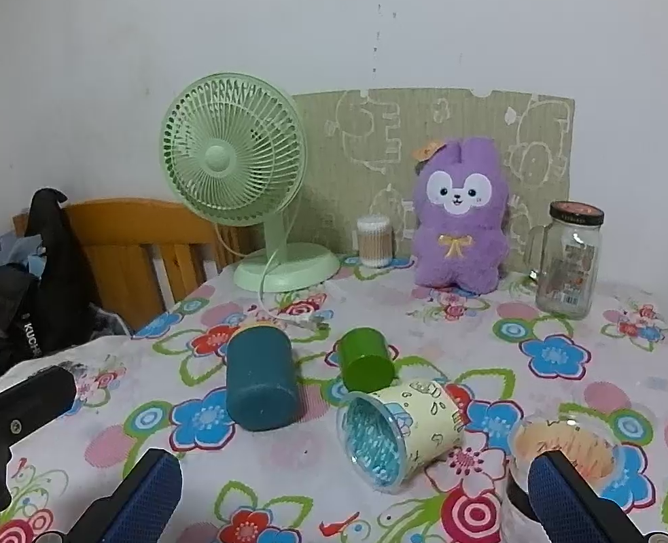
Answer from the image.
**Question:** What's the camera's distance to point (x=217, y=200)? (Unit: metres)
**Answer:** 0.549

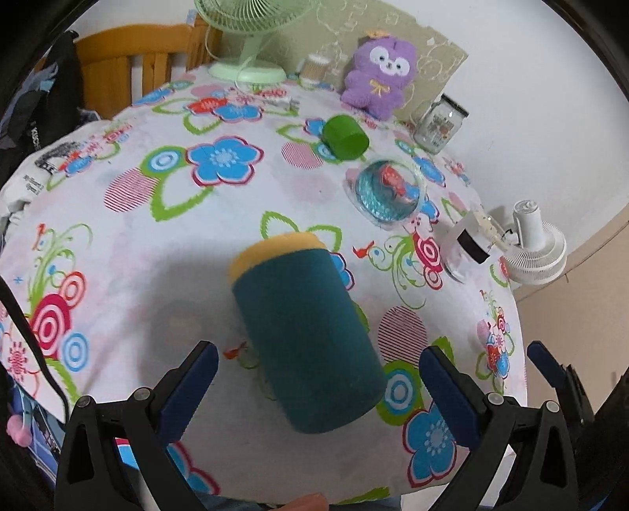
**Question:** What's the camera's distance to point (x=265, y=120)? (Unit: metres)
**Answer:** 0.287

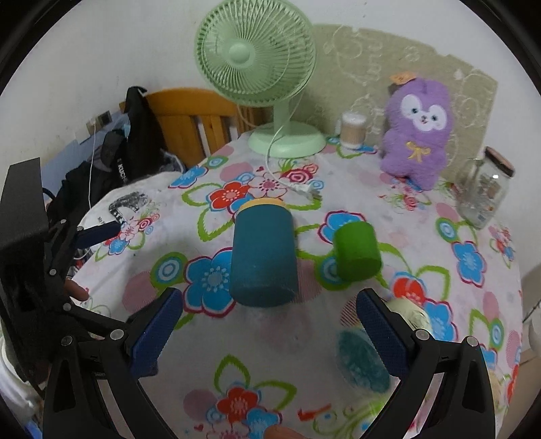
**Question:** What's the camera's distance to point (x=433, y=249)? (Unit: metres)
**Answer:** 0.229

